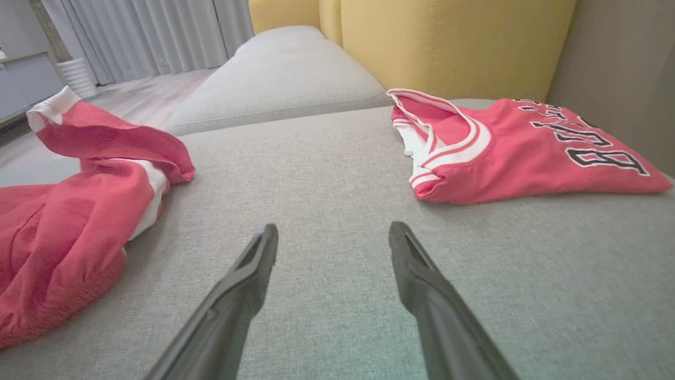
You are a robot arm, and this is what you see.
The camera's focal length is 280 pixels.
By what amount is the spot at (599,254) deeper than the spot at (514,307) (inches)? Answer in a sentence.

The spot at (599,254) is farther by 1.0in.

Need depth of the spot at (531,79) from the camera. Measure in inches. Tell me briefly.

Depth: 23.8in.

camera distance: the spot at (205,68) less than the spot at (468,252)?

No

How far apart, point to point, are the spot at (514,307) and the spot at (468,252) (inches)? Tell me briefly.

Approximately 1.7in.

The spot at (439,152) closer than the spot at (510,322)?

No

